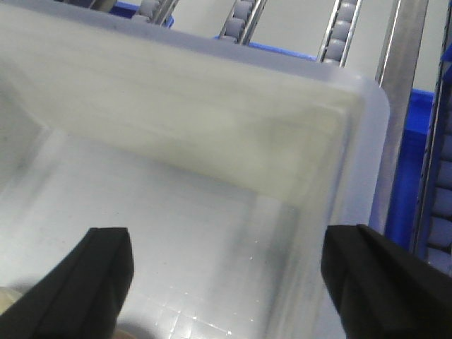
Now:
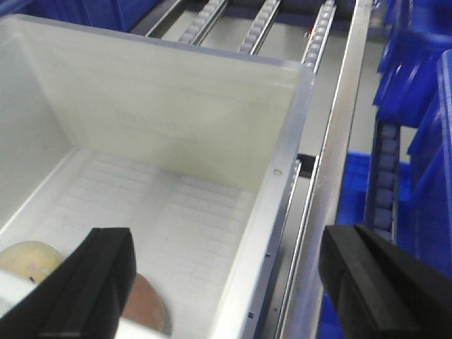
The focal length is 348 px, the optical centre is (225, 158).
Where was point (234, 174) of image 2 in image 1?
[247, 179]
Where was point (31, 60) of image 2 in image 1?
out of view
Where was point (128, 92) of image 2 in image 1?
[92, 82]
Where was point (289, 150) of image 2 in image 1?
hidden
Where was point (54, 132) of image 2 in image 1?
[13, 116]
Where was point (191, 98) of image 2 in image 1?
[181, 101]
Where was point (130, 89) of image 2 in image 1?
[93, 80]
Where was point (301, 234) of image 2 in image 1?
hidden
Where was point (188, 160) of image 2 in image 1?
[187, 158]
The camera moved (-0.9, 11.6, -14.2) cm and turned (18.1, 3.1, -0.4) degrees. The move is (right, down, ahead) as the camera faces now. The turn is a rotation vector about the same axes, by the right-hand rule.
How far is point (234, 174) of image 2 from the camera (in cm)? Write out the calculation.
Match in image 1: (247, 179)
Lens distortion: small
With the camera's turn undone = (247, 179) rotated by (-18.1, -3.1, 0.4) degrees = (228, 295)
Disparity in y = 295 - 174 = 121 px
Pixels from centre = 295 - 158 = 137 px
Depth = (focal length * move down - pixels from centre * move ahead) / disparity = (348 * 11.6 - 137 * (-14.2)) / 121 = (4036.8 - (-1945.4)) / 121 = 5982.2 / 121 = 49.4 cm
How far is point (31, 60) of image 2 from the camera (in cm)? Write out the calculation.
Match in image 1: out of view, so can't triangulate
Estimated depth ≈ 45.9 cm
